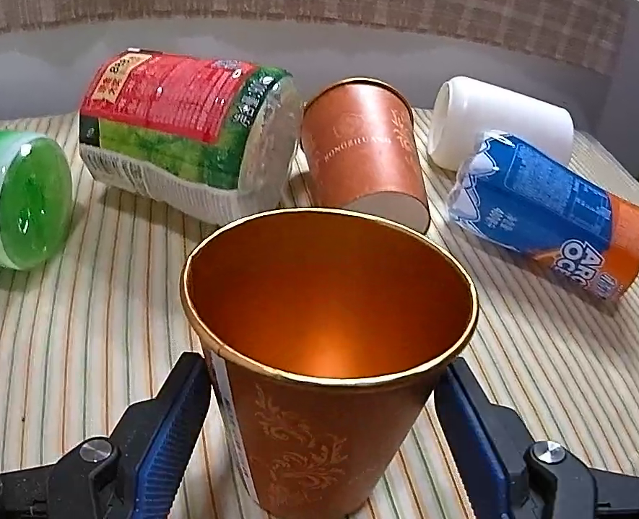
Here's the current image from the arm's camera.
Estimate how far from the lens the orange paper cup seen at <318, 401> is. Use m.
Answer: 0.082 meters
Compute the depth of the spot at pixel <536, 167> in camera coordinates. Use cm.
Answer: 22.2 centimeters
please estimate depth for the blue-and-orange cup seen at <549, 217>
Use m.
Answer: 0.220 meters
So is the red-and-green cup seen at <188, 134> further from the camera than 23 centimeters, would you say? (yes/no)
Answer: no
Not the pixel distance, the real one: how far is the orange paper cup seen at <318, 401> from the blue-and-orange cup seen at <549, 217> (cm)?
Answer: 19.3 centimeters
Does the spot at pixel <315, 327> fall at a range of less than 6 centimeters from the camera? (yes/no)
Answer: no
